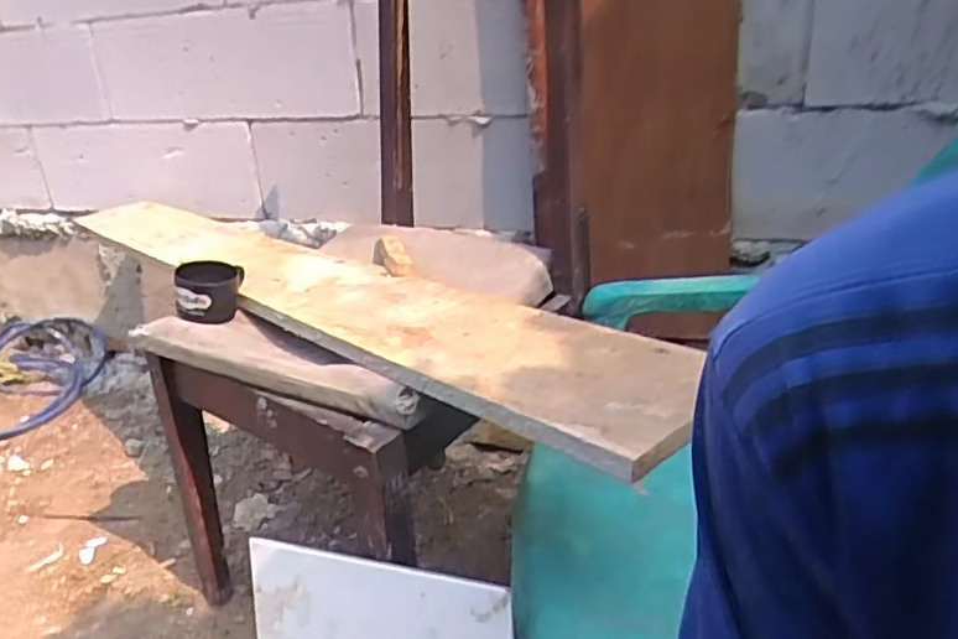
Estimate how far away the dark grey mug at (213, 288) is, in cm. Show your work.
Opposite edges: (173, 278), (244, 278)
Actual span ≈ 9.1 cm
Span in pixels = 244 - 173 = 71 px
Focal length ≈ 760 px
Distance from the camera = focal length · actual span / span in pixels = 760 · 9.1 / 71 = 97.4 cm
